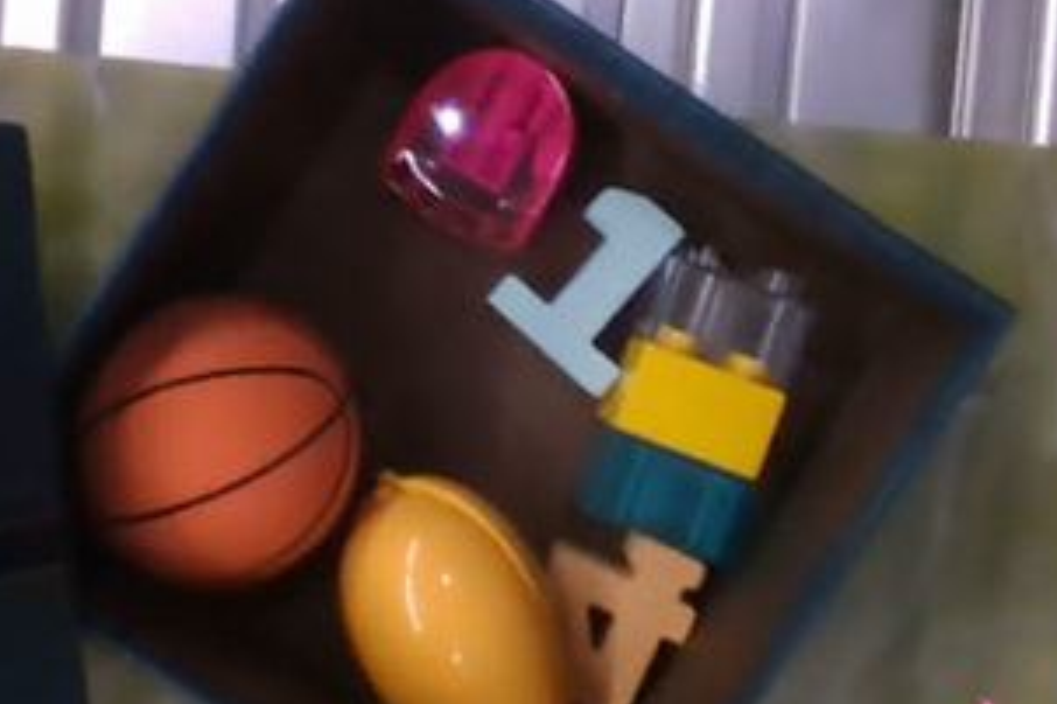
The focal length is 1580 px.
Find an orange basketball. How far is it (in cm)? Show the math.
Position in the image: (218, 453)
Opposite edges: (220, 299), (220, 583)
Apparent span = 583 − 299 = 284 px
Real span ≈ 5.6 cm
Depth = focal length × real span ÷ apparent span = 1580 × 5.6 ÷ 284 = 31.2 cm
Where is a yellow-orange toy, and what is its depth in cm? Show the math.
Position in the image: (446, 604)
Opposite edges: (346, 628), (552, 612)
Apparent span = √((552 − 346)² + (628 − 612)²) = 207 px
Real span ≈ 4.4 cm
Depth = focal length × real span ÷ apparent span = 1580 × 4.4 ÷ 207 = 33.6 cm
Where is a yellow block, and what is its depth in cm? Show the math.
Position in the image: (687, 404)
Opposite edges: (617, 378), (771, 436)
Apparent span = √((771 − 617)² + (436 − 378)²) = 165 px
Real span ≈ 3.4 cm
Depth = focal length × real span ÷ apparent span = 1580 × 3.4 ÷ 165 = 32.6 cm
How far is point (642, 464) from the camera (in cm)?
33.6
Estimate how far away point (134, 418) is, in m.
0.30
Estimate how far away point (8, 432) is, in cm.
27.9
